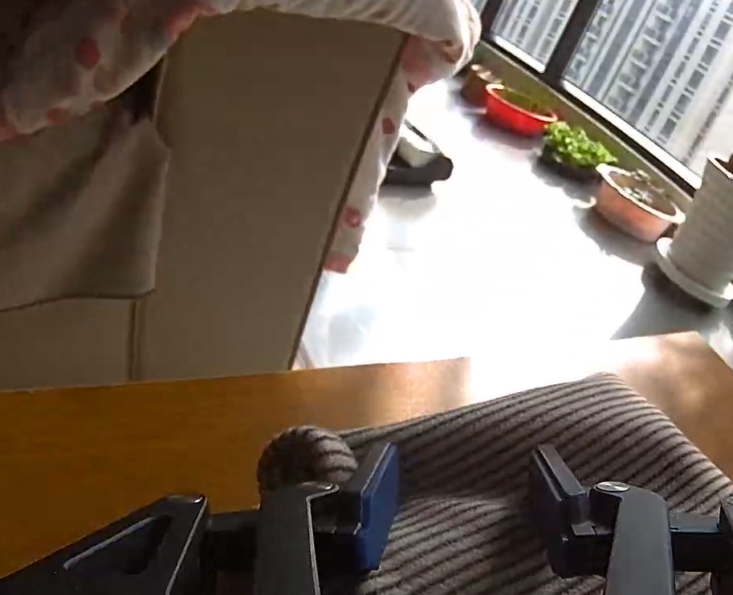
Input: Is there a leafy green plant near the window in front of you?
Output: Yes, there is
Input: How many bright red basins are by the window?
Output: Just one
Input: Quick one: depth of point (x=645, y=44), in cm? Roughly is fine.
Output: roughly 228 cm
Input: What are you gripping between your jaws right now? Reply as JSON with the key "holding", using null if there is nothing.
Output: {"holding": null}
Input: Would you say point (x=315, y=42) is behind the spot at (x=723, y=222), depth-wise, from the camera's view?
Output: no
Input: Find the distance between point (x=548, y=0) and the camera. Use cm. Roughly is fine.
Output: roughly 277 cm
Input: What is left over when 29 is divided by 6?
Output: Dividing 29 by 6 leaves a remainder of 5.
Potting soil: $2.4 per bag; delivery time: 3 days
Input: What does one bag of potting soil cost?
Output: One bag of potting soil costs $2.4.
